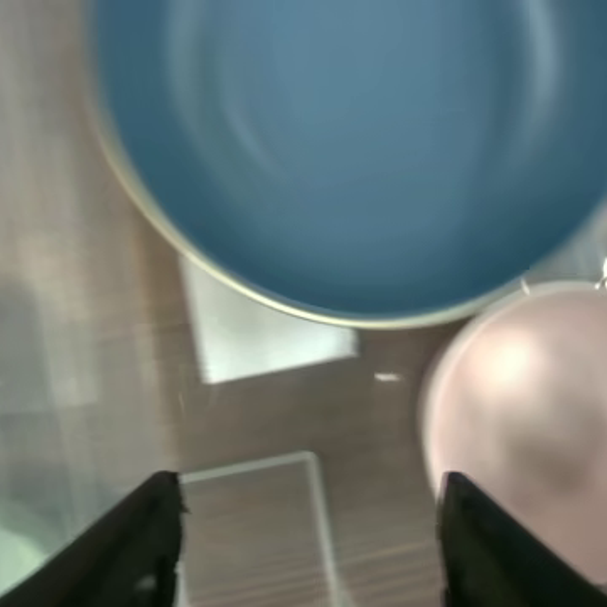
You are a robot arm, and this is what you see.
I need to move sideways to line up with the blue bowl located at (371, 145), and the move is 3 centimetres to the right.
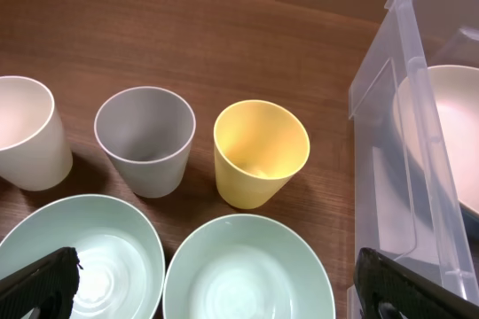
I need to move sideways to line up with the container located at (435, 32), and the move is 25 centimetres to the right.
